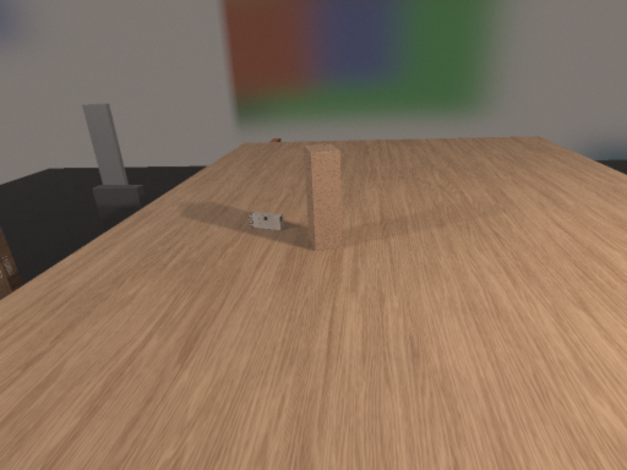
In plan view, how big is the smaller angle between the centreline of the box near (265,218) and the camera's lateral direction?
21 deg
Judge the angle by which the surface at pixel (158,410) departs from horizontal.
0 deg
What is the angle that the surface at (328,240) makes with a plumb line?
0 deg
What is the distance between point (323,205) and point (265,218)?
0.151 meters
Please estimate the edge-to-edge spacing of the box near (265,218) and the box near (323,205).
0.058 meters
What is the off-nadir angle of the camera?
67 deg
